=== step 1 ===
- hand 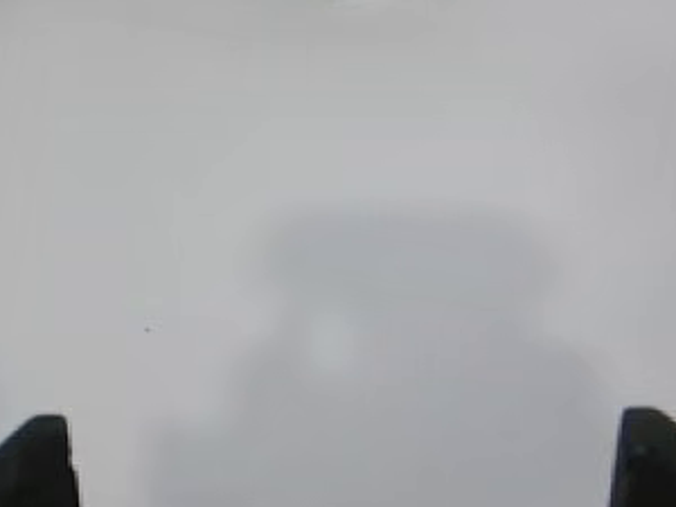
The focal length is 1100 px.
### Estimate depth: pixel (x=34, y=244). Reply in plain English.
Around 16.5 inches.

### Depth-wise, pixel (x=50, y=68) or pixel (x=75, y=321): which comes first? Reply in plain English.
The nearer one is pixel (x=75, y=321).

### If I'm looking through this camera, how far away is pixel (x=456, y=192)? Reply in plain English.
I'd say 16.8 inches.

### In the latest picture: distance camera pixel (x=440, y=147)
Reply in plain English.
17.3 inches, roughly.

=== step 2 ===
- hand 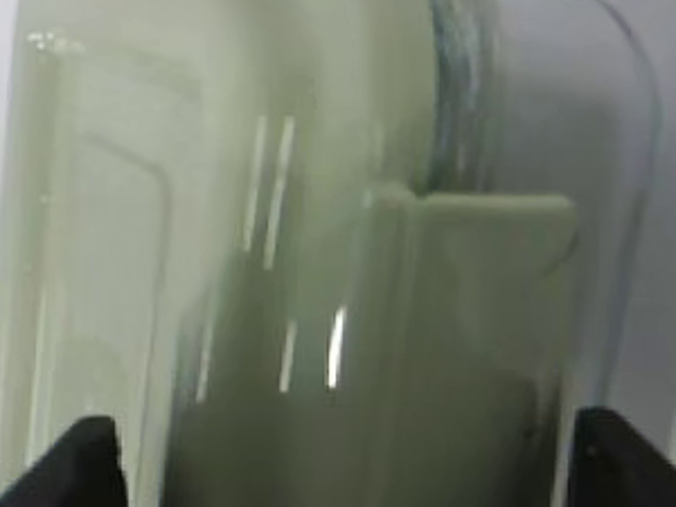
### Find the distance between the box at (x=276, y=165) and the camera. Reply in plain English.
The camera is 4.0 inches from the box at (x=276, y=165).

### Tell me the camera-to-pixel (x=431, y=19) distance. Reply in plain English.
4.1 inches, roughly.

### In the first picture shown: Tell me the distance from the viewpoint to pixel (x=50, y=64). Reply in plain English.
Roughly 18.7 inches.

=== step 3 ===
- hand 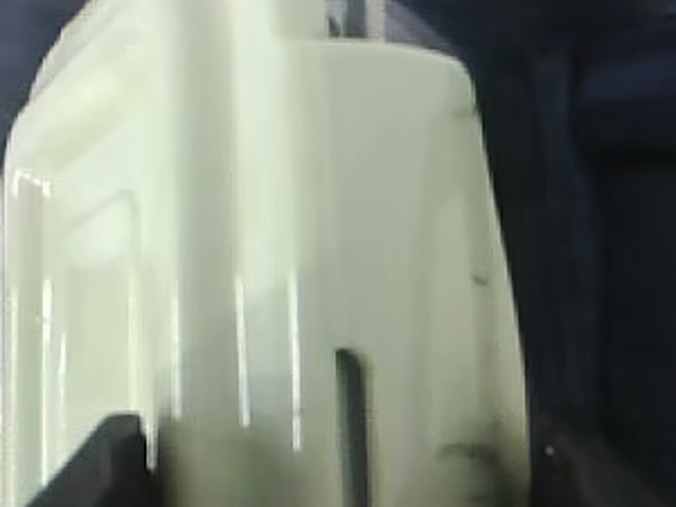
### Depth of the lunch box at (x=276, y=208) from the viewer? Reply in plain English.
Roughly 4.0 inches from the viewpoint.

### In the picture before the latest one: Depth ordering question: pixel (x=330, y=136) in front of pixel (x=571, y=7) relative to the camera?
Yes

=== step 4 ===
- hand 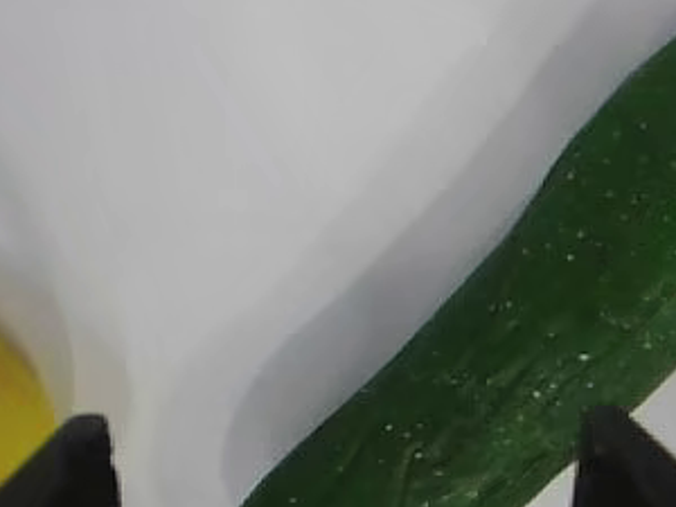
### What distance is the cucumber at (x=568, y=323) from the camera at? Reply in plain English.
Around 8.4 inches.

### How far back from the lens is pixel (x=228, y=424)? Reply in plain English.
11.1 inches or so.

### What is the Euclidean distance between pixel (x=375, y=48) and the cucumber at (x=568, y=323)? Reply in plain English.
3.3 inches

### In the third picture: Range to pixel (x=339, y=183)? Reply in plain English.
Approximately 4.0 inches.

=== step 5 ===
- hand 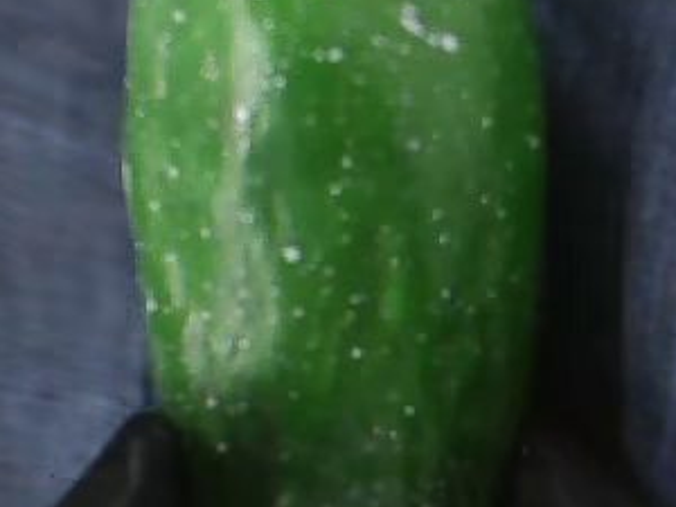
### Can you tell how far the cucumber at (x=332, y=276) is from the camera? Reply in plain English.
It's roughly 3.8 inches from the lens.

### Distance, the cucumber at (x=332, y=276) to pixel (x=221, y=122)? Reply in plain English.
Looks like 0.6 inches.

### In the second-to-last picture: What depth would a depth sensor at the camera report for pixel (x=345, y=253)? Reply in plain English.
10.5 inches from the camera.

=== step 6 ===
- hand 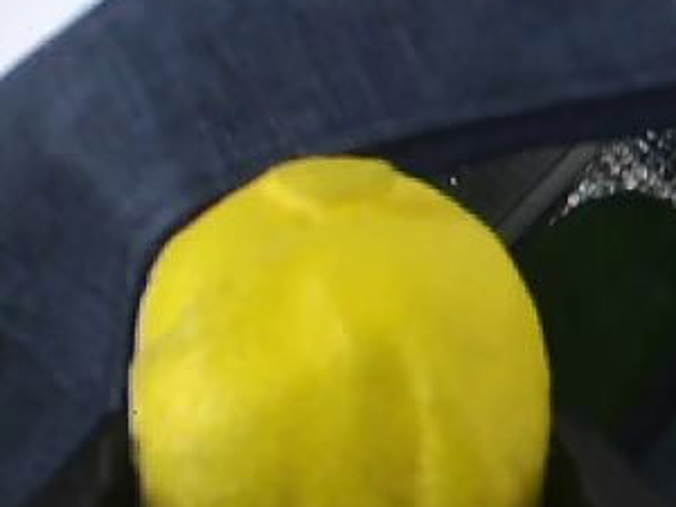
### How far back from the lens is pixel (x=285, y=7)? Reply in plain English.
Somewhere near 5.4 inches.

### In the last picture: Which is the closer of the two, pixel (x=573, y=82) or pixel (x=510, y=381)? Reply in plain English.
Pixel (x=510, y=381).

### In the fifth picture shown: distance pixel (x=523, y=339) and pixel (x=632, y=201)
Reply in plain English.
roughly 0.7 inches

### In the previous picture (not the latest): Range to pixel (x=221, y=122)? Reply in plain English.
Looks like 3.8 inches.

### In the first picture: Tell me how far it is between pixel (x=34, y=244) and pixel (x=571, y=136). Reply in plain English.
Approximately 8.4 inches.

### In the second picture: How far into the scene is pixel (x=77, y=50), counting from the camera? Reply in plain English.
Pixel (x=77, y=50) sits about 5.4 inches away.

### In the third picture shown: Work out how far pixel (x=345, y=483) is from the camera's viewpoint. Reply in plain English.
3.9 inches.

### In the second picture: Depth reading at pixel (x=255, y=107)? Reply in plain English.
The camera is 4.0 inches from pixel (x=255, y=107).

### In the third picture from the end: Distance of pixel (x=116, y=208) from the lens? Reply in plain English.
I'd estimate 11.1 inches.

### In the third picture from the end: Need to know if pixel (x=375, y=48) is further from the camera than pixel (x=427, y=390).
Yes

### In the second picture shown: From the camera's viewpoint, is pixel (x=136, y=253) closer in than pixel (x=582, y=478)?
No

